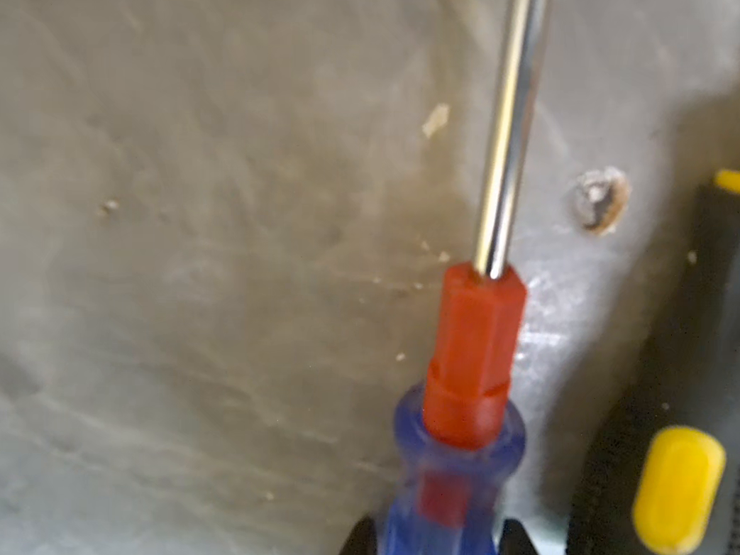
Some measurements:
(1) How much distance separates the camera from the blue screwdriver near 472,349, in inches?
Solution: About 2.7 in.
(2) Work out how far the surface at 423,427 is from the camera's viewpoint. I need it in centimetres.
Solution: About 7.8 cm.
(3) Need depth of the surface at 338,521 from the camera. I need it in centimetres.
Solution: About 9.5 cm.
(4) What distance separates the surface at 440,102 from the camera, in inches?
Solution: About 2.5 in.
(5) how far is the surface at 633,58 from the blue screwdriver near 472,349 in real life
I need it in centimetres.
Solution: About 4.5 cm.
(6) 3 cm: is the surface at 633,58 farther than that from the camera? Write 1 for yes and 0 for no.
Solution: 1
